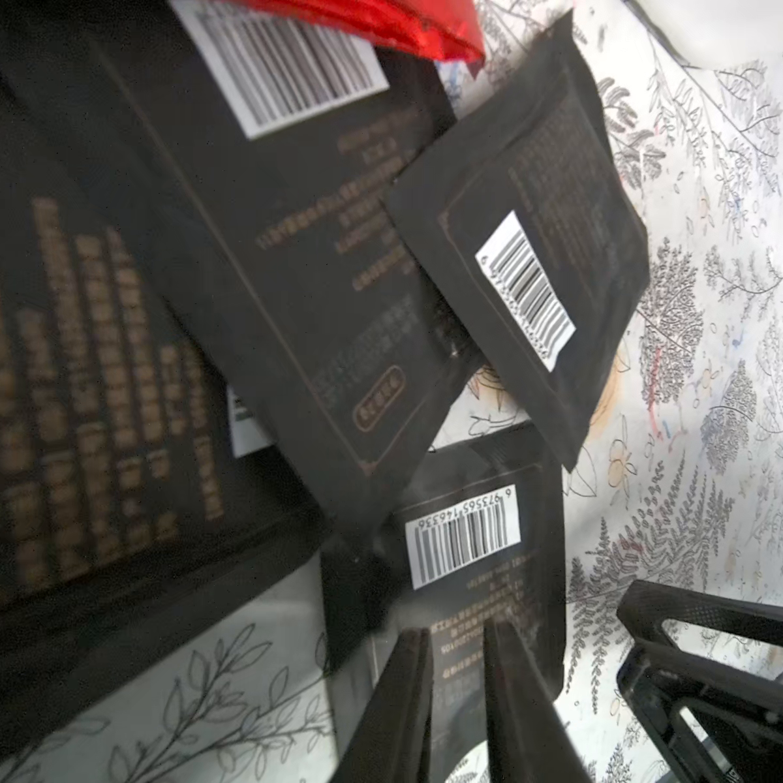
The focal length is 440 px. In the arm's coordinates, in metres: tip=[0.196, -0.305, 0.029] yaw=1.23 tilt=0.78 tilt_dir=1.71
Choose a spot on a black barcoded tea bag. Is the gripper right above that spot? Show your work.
Black barcoded tea bag: pixel (468, 542)
Where the gripper would land: (406, 608)
Gap right in the picture: about 0.020 m
Gap up in the picture: about 0.010 m
Picture right, in the arm's axes = (cos(yaw), sin(yaw)) = (cos(1.23), sin(1.23)) = (0.334, 0.942)
Picture up, in the arm's axes = (-sin(yaw), cos(yaw)) = (-0.942, 0.334)
Move = gap right * picture right + gap up * picture up = 0.020 * (0.334, 0.942) + 0.010 * (-0.942, 0.334) = (-0.003, 0.022) m
Goal = tip + move = (0.196, -0.305) + (-0.003, 0.022) = (0.193, -0.283) m
Distance to move = sqrt((-0.003)^2 + 0.022^2) = 0.022 m
Lined up (within 0.02 m)? 0.022 >= 0.02, so no
